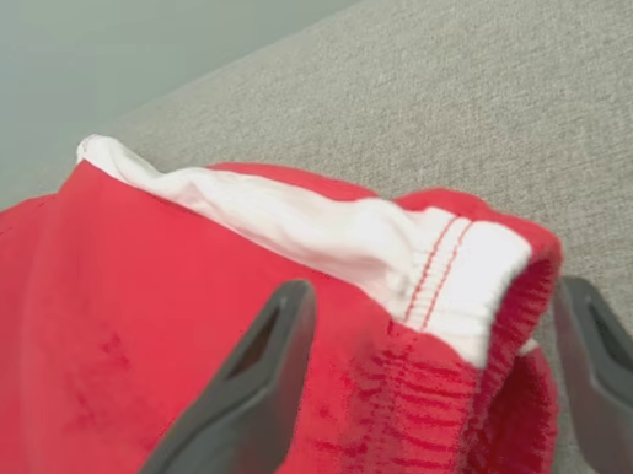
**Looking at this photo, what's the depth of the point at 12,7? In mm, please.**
It's 795 millimetres away.

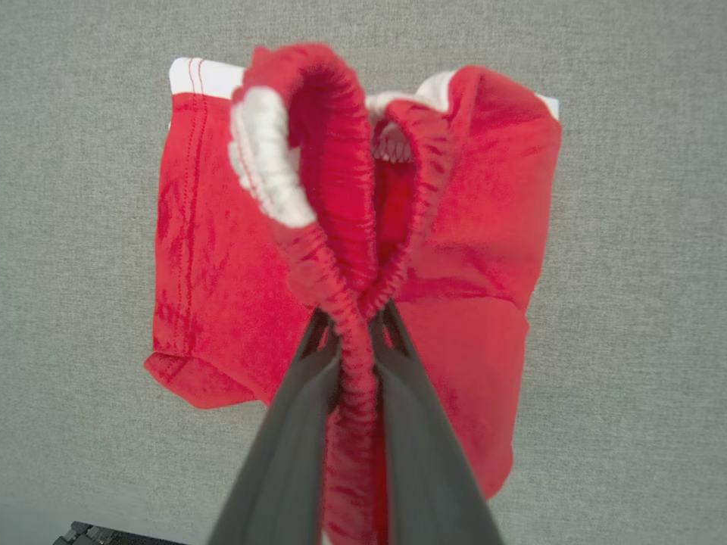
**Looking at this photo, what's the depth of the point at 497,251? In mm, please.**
It's 163 millimetres away.

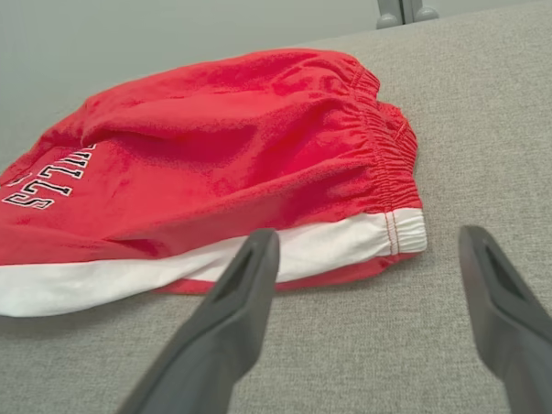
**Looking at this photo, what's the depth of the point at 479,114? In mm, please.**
It's 274 millimetres away.

